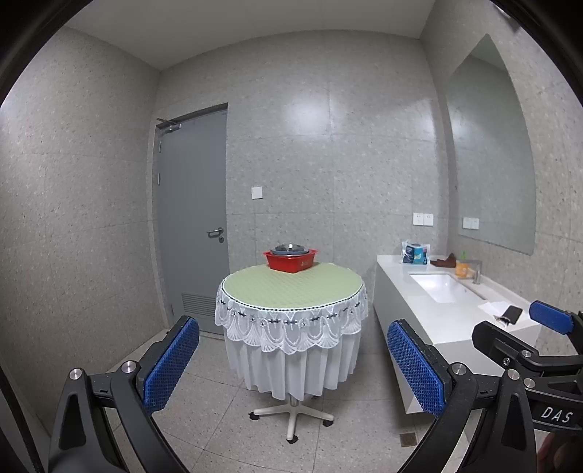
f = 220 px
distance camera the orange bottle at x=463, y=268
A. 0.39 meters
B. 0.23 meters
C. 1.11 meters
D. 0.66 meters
C

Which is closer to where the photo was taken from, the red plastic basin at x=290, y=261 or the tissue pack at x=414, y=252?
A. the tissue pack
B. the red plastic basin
B

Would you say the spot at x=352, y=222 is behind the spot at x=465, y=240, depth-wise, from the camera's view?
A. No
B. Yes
B

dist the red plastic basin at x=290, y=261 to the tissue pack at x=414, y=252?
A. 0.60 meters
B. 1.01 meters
B

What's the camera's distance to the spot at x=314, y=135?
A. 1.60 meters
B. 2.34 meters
A

